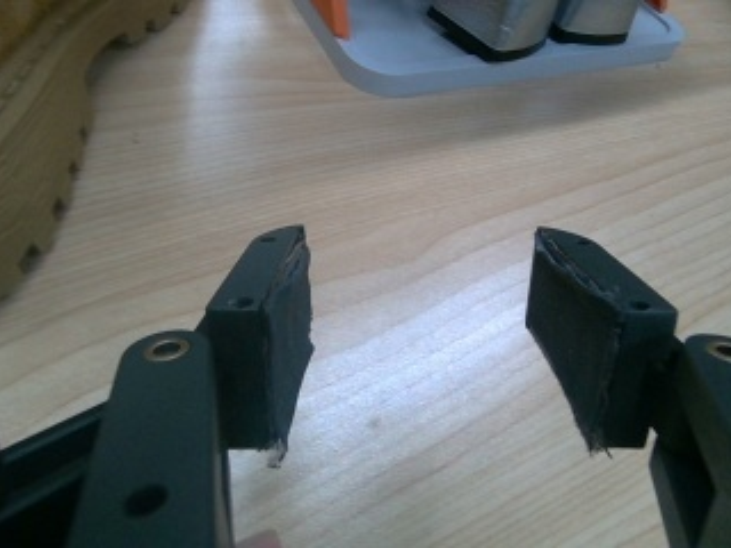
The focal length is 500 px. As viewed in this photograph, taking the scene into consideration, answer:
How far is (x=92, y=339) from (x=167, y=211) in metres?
0.051

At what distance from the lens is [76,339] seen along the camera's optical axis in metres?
0.146

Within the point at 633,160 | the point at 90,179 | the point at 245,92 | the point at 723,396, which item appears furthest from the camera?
the point at 633,160

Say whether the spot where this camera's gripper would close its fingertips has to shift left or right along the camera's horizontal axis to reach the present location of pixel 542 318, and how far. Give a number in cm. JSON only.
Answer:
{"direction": "right", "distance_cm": 2.7}

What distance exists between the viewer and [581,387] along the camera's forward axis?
0.278 feet

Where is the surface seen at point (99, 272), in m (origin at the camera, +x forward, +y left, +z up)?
(0.159, 0.083, 0.000)

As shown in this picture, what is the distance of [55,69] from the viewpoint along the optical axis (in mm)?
152

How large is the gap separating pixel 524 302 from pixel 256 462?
0.107 metres

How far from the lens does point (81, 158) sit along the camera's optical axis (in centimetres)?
17.9

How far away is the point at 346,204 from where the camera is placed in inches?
7.58

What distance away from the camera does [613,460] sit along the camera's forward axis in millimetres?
153

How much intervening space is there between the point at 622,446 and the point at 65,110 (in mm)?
179

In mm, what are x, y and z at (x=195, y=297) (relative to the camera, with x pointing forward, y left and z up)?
(160, 54, -8)

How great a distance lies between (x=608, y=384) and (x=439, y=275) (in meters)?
0.106

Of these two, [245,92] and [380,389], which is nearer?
[380,389]

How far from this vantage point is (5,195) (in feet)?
0.433

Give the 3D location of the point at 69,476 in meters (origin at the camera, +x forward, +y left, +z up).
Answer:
(0.066, 0.038, -0.026)

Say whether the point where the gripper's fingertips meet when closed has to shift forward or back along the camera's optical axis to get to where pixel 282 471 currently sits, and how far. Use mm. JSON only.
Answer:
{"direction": "forward", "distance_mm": 28}

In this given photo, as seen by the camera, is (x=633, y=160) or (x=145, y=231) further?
(x=633, y=160)

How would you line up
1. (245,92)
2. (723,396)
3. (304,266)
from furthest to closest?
1. (245,92)
2. (304,266)
3. (723,396)

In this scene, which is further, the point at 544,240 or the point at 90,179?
the point at 90,179

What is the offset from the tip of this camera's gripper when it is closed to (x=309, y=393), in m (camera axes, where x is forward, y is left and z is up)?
(0.041, 0.026, -0.040)

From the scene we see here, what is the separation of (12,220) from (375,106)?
149 millimetres

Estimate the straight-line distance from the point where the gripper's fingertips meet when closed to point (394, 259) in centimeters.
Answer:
7.4

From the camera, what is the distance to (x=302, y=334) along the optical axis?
0.334 feet

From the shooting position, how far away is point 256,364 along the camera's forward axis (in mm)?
80

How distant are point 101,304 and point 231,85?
0.114 m
